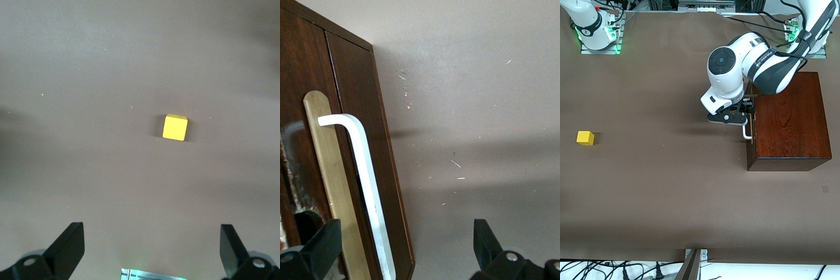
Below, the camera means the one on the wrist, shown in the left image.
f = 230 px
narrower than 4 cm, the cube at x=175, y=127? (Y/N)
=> N
